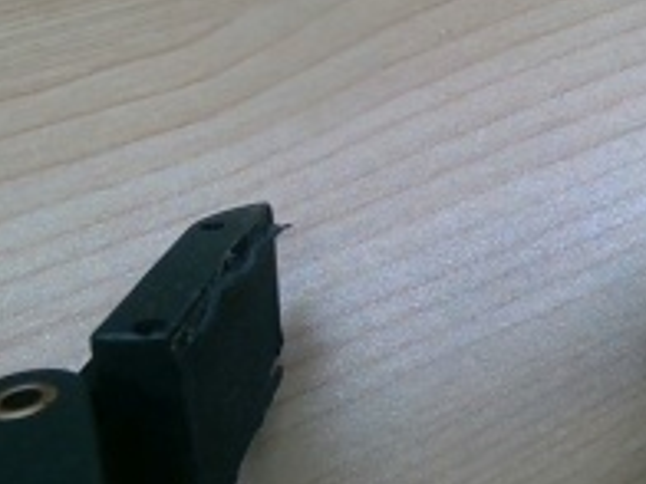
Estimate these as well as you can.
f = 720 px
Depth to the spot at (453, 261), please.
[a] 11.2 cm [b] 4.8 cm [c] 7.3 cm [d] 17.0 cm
[a]
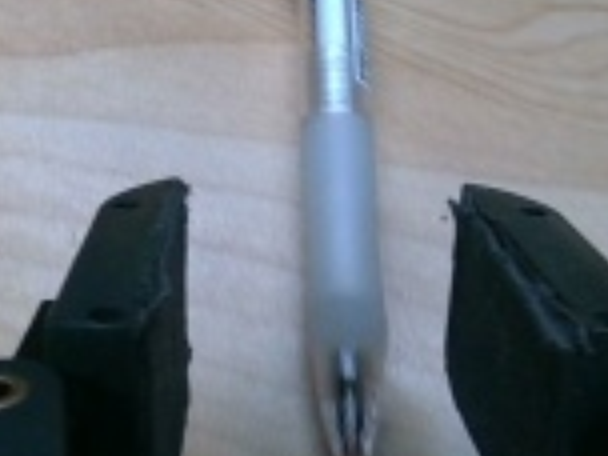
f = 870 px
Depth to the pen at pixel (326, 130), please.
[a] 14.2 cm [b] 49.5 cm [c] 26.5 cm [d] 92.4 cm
[a]
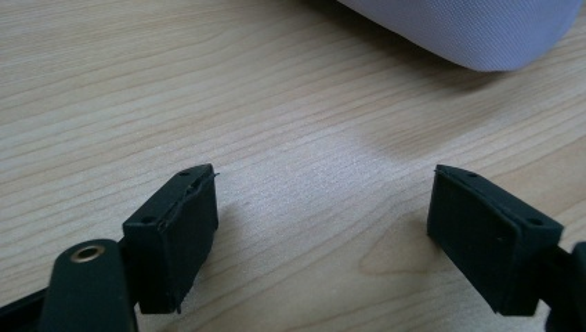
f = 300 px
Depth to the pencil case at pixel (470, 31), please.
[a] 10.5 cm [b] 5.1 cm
[a]
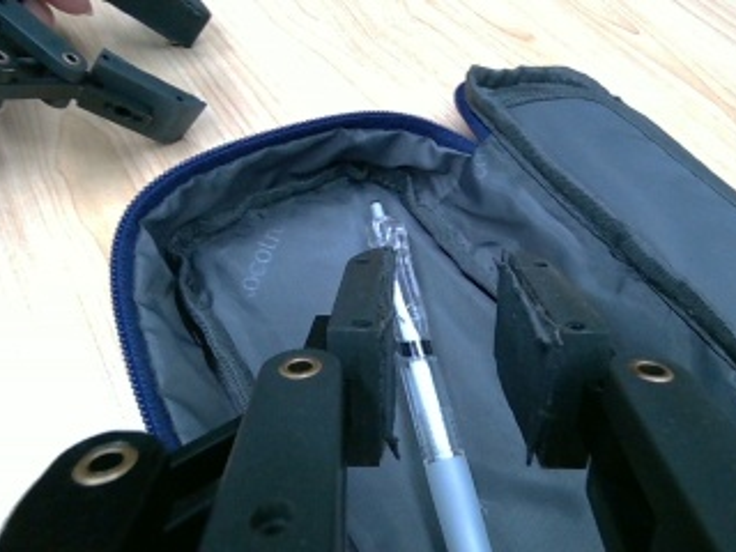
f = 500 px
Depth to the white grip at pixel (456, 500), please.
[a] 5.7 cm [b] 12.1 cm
[b]
